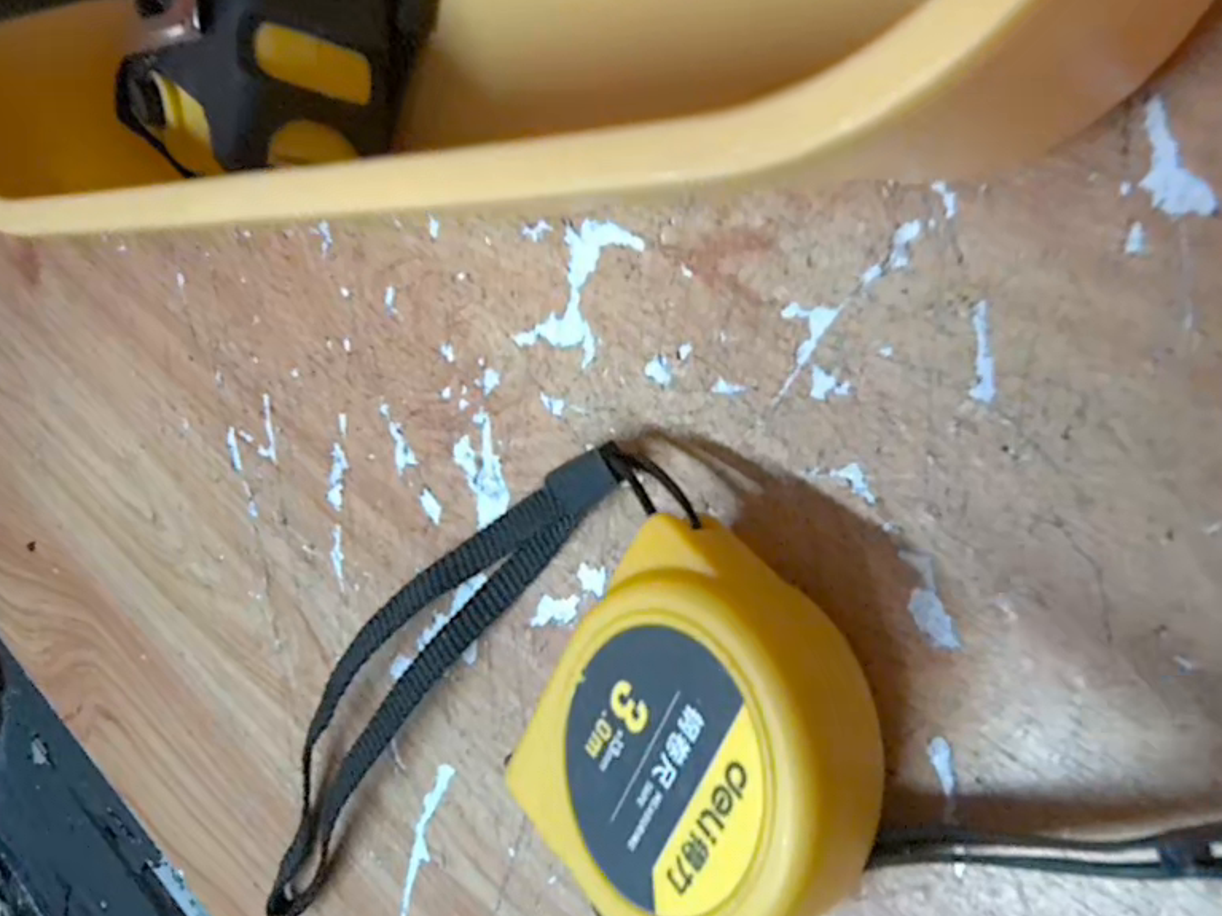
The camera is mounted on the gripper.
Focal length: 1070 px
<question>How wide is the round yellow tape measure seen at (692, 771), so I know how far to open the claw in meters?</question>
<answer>roughly 0.05 m</answer>
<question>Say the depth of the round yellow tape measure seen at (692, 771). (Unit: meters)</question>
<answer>roughly 0.15 m</answer>
